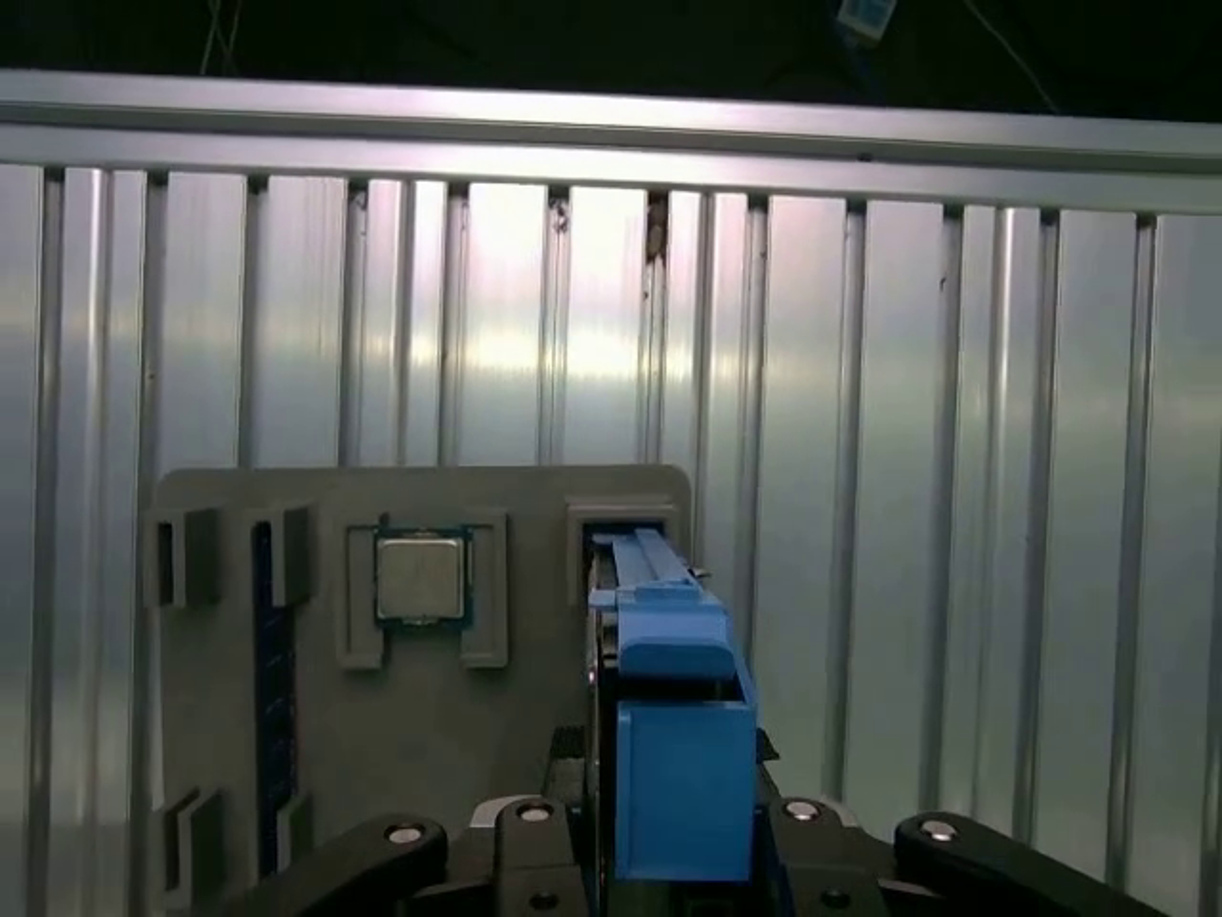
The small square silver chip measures 1.3 inches across.
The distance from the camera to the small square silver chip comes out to 11.1 inches.
